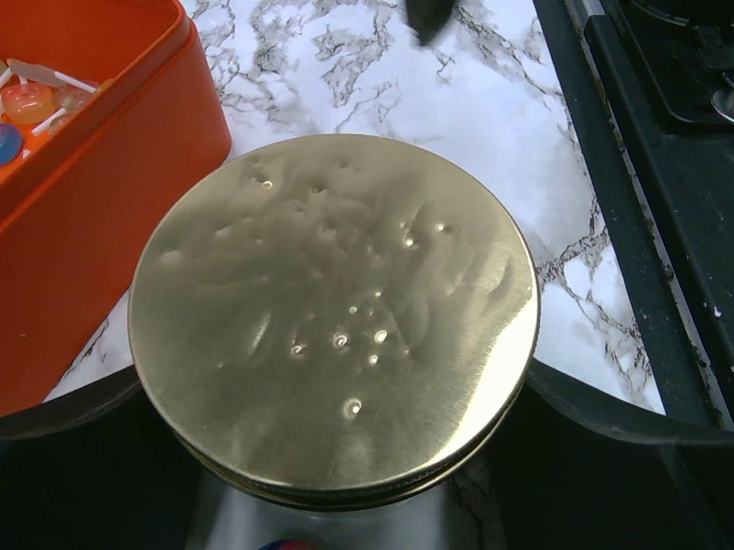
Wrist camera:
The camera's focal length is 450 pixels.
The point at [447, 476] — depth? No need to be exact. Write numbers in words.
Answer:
eight centimetres
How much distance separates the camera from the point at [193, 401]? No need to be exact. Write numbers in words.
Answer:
eight centimetres
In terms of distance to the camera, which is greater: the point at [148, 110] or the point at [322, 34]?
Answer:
the point at [322, 34]
